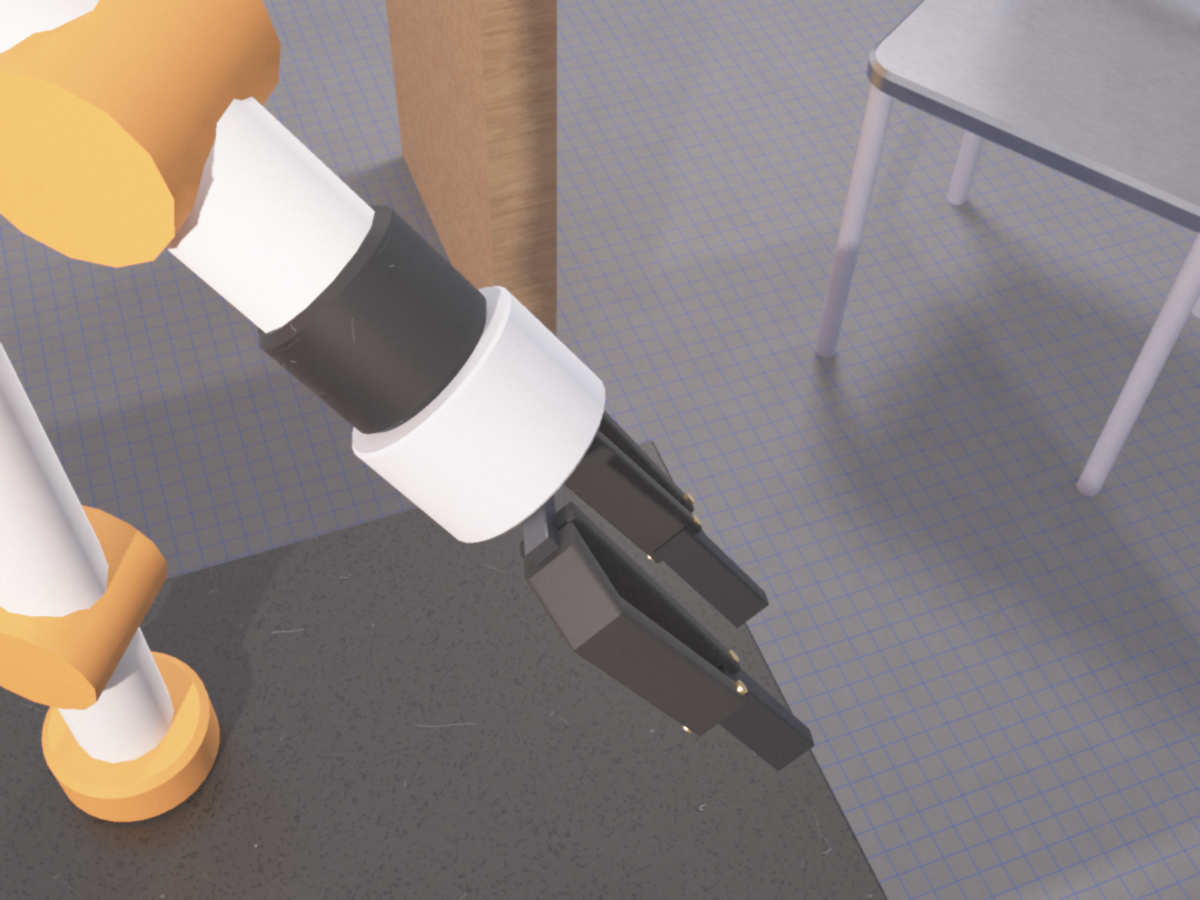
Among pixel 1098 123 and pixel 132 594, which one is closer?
pixel 132 594

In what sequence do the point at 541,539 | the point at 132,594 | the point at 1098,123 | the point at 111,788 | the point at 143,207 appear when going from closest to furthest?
the point at 143,207
the point at 541,539
the point at 132,594
the point at 111,788
the point at 1098,123

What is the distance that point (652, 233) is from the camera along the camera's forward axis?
6.604ft

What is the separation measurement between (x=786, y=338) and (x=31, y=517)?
1443 mm

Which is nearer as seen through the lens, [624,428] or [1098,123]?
[1098,123]

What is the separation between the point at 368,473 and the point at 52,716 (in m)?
1.038

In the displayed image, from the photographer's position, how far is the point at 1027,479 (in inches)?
69.03

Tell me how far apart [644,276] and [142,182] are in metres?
1.624

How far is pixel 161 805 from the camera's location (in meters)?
0.698

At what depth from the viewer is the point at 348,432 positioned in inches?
69.80

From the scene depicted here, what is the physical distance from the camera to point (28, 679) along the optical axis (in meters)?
0.605

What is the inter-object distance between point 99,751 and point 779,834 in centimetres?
33.8

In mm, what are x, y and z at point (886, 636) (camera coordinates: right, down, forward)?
(328, 214, 1607)

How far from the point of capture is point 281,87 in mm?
2197

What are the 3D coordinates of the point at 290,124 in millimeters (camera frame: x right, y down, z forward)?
(-472, -497, 2143)

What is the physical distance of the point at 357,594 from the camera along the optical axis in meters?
0.791

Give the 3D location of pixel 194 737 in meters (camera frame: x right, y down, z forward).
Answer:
(-0.201, 0.143, 0.697)

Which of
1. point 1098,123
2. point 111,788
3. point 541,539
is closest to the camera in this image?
point 541,539

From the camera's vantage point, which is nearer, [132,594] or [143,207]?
[143,207]

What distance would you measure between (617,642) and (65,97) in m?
0.205

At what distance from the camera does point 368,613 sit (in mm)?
783

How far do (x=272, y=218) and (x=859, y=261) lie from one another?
1.685 m

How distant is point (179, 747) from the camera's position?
69.2cm
